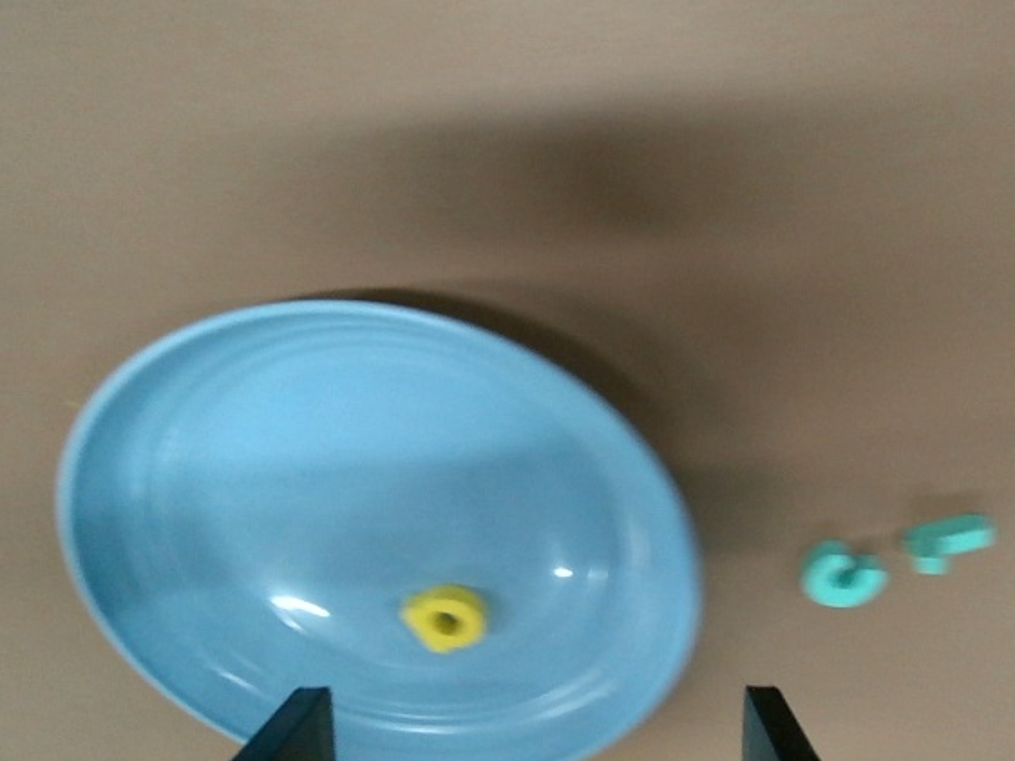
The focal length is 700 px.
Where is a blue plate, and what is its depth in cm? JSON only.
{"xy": [274, 449], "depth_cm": 22.1}
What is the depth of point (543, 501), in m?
0.227
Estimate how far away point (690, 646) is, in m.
0.264
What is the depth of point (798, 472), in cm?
22.4
